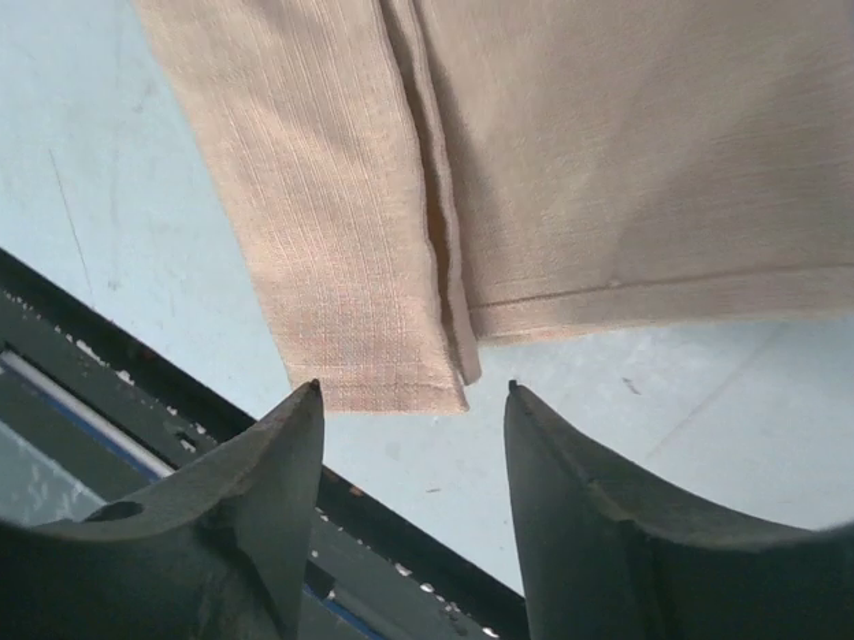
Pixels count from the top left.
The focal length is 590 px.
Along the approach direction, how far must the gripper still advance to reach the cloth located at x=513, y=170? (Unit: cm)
5.4
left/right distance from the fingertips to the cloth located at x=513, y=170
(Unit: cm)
2.7 right
